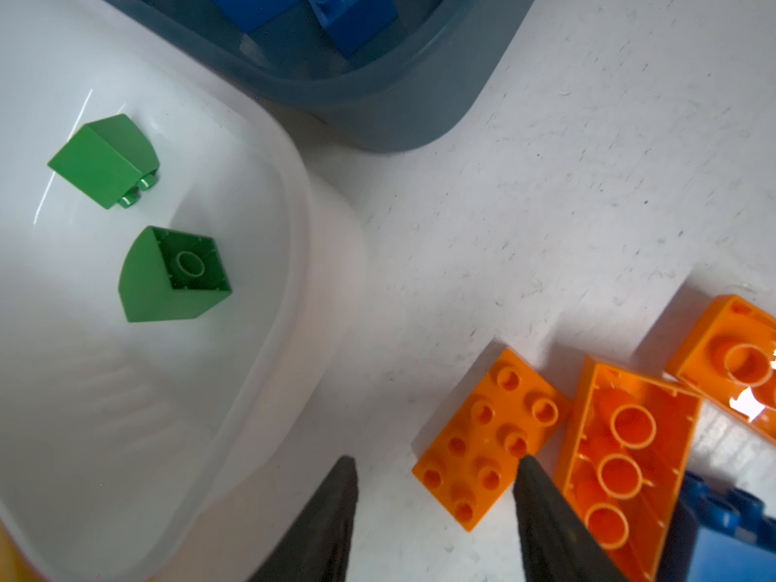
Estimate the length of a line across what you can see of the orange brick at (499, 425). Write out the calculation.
Actual span ≈ 6.3 cm
Edge pixels: (438, 499), (541, 377)
Span in the image = √((541 - 438)² + (499 - 377)²) = 160 px
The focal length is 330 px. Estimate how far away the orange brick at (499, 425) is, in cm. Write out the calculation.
Depth = focal length × actual span / span in the image = 330 × 6.3 / 160 = 13.0 cm
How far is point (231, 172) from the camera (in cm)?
17.4
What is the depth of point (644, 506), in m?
0.110
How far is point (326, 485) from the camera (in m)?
0.081
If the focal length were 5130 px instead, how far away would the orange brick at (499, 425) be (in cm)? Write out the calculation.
Depth = focal length × actual span / span in the image = 5130 × 6.3 / 160 = 202.0 cm
